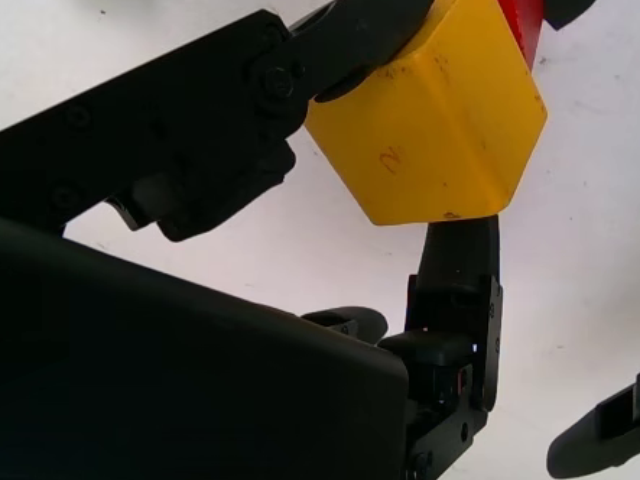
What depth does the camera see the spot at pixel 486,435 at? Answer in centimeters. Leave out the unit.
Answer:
49.2
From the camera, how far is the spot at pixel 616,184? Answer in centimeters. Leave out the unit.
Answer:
25.1
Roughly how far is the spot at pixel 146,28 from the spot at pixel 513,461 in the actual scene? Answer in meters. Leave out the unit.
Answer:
0.467
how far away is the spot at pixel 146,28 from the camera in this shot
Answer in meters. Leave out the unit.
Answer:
0.285
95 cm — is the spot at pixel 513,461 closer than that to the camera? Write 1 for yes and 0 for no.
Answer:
1
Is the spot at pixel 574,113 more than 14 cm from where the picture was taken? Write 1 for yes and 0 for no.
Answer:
1
